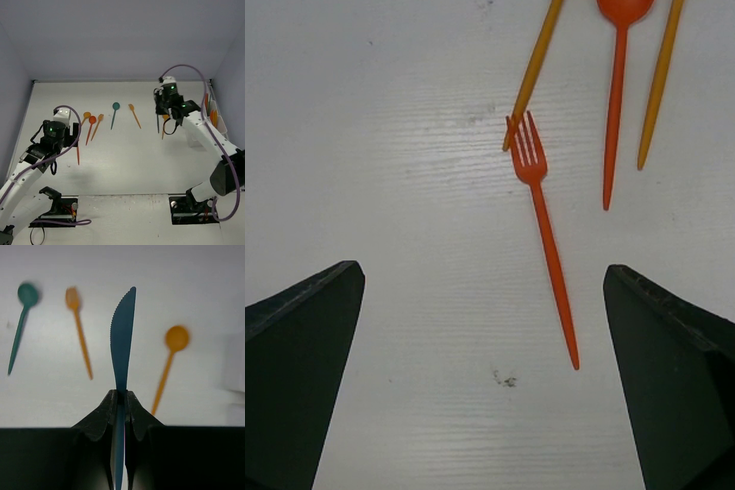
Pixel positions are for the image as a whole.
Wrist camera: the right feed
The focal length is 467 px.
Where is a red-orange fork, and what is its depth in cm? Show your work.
Position in the image: (549, 241)
Opposite edges: (521, 121), (564, 339)
Size in the image = √((564 - 521)² + (339 - 121)²) = 222 px
True size ≈ 15.3 cm
Distance from the camera = focal length × true size / size in the image = 467 × 15.3 / 222 = 32.2 cm
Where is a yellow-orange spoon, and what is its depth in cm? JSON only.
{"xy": [545, 36], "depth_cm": 33.0}
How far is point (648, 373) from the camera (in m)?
0.108
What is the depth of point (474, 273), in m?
0.323
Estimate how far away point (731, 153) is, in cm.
31.1
